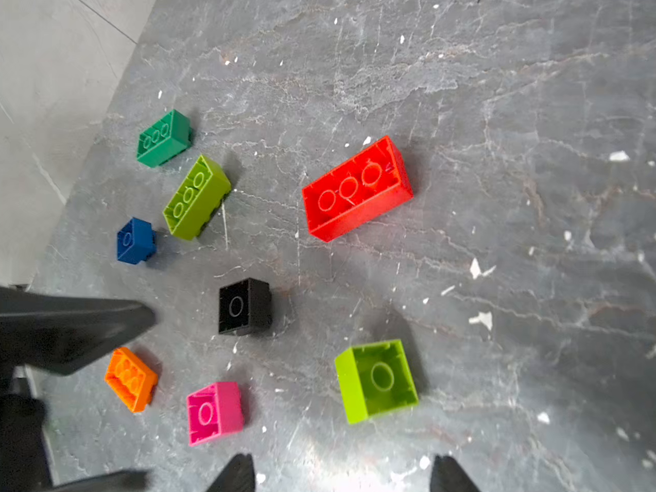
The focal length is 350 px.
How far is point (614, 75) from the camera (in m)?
0.163
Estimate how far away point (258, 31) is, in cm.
33.5
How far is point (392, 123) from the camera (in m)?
0.226
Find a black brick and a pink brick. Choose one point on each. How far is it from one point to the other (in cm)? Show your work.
Black brick: at (244, 306), depth ≈ 23.4 cm
Pink brick: at (213, 411), depth ≈ 23.1 cm
Difference across the image ≈ 6.8 cm
Depth difference = 23.4 − 23.1 = 0.3 cm
Distance = √(difference across the image² + depth difference²) = √(6.8² + 0.3²) = 6.8 cm
